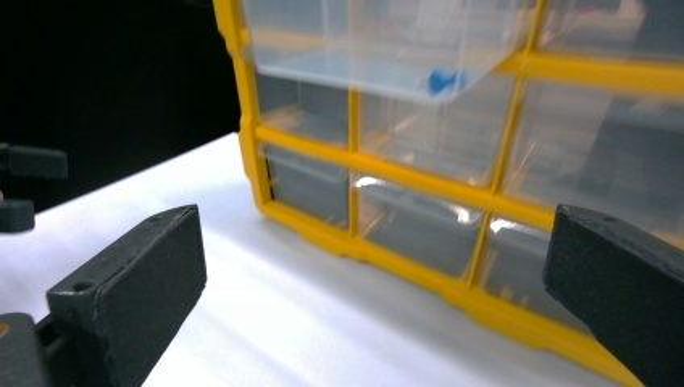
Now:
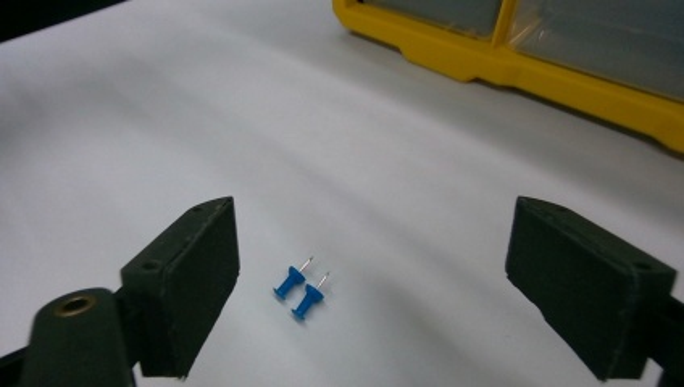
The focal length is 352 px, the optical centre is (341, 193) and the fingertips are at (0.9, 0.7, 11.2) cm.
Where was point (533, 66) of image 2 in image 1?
[374, 252]
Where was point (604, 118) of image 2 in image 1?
[416, 283]
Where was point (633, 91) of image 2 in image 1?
[425, 268]
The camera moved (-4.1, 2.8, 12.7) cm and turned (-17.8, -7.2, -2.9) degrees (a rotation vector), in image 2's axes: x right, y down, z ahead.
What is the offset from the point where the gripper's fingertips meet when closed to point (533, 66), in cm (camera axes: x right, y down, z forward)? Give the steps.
Same point in image 1: (374, 252)
Lens distortion: small
Corrected for the turn = (374, 252) rotated by (17.8, 7.2, 2.9) degrees = (419, 144)
Shift in x = 419 - 533 = -114 px
Pixels from centre = 419 - 341 = 78 px
Depth = (focal length · move right - pixels from centre · move ahead) / shift = (352 · (-4.1) - 78 · 12.7) / (-114) = (-1443.2 - 990.6) / (-114) = -2433.8 / (-114) = 21.3 cm
Right of the camera = (x - centre x) · depth / focal length = (533 - 341) · 21.3 / 352 = 11.6 cm
Down from the camera = (y - centre y) · depth / focal length = (66 - 193) · 21.3 / 352 = -7.7 cm
From the fingertips = (right, down, depth) - fingertips = (11.6, -7.7, 21.3) - (0.9, 0.7, 11.2) = (10.7, -8.4, 10.1) cm
Would the fingertips close on that exact spot? no
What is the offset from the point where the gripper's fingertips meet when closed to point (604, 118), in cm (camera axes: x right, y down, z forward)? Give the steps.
Same point in image 1: (416, 283)
Lens distortion: small
Corrected for the turn = (416, 283) rotated by (17.8, 7.2, 2.9) degrees = (459, 178)
Shift in x = 459 - 604 = -145 px
Pixels from centre = 459 - 341 = 118 px
Depth = (focal length · move right - pixels from centre · move ahead) / shift = (352 · (-4.1) - 118 · 12.7) / (-145) = (-1443.2 - 1498.6) / (-145) = -2941.8 / (-145) = 20.3 cm
Right of the camera ≈ 15.3 cm
Down from the camera ≈ -4.4 cm
From the fingertips = (right, down, depth) - fingertips = (15.3, -4.4, 20.3) - (0.9, 0.7, 11.2) = (14.4, -5.1, 9.1) cm
Would the fingertips close on that exact spot? no
